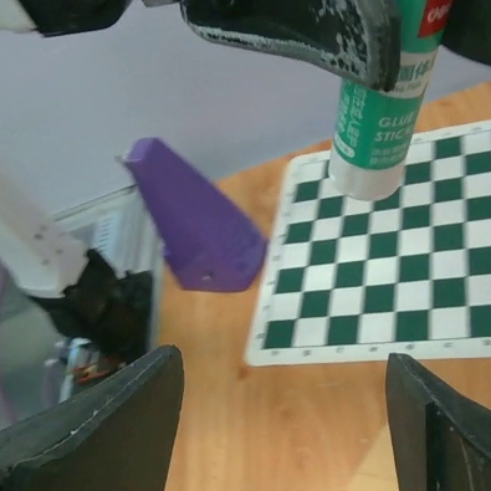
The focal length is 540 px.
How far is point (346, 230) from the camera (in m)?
0.66
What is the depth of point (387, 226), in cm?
63.7
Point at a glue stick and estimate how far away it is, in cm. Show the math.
Pixel: (377, 114)
Edges: (342, 82), (420, 104)
Span in the image = √((420 - 342)² + (104 - 82)²) = 81 px
Actual span ≈ 1.7 cm
Depth = focal length · actual span / span in the image = 540 · 1.7 / 81 = 11.3 cm
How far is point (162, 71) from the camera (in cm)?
72.8
